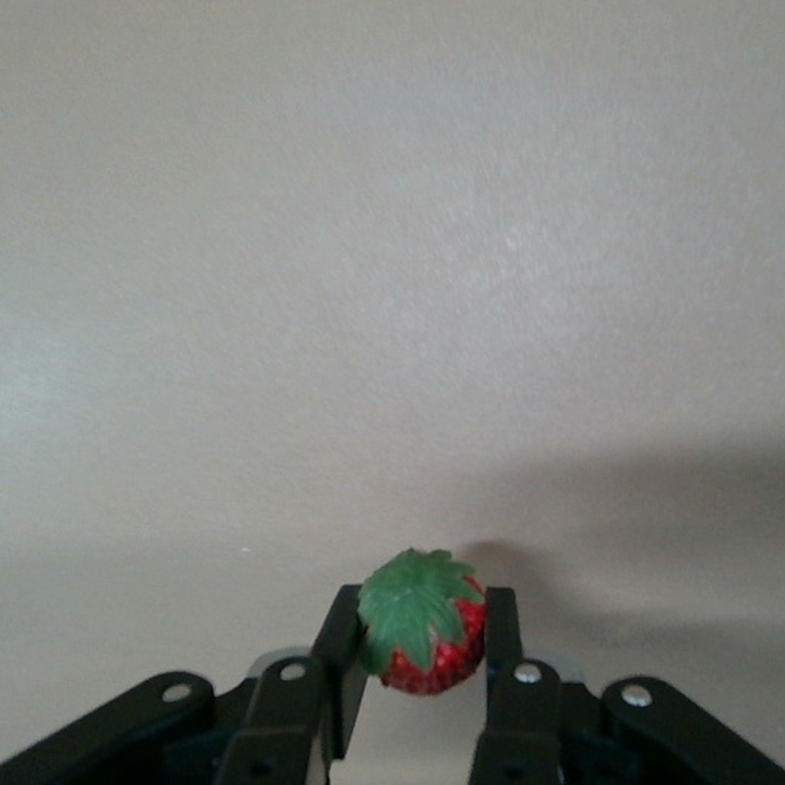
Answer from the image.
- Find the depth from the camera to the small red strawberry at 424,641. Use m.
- 0.135 meters
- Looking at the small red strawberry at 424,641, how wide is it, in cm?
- 2.8 centimeters
